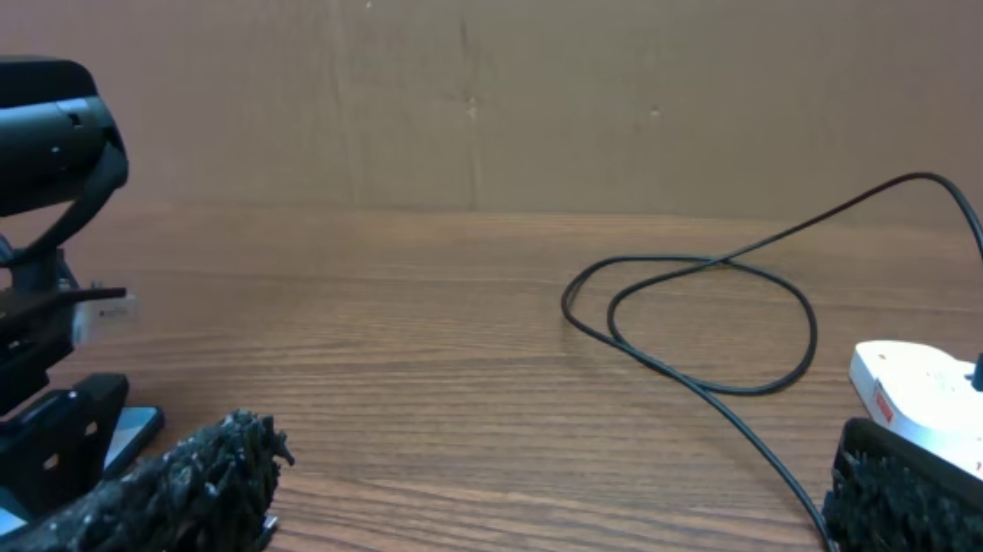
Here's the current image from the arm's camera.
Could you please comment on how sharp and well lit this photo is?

The photo is slightly soft but evenly lit, with the main objects easy to make out.

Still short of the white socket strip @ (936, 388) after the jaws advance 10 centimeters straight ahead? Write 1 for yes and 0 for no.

1

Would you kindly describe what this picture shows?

A looped black cable lies on a brown wood-grain table beside a white power strip, with dark rough-textured gripper fingers at the bottom edges and black equipment on the left.

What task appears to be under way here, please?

Possibly handling a cable

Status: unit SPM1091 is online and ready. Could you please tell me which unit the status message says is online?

SPM1091

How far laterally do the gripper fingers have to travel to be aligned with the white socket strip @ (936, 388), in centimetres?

Right 19.3 centimeters.

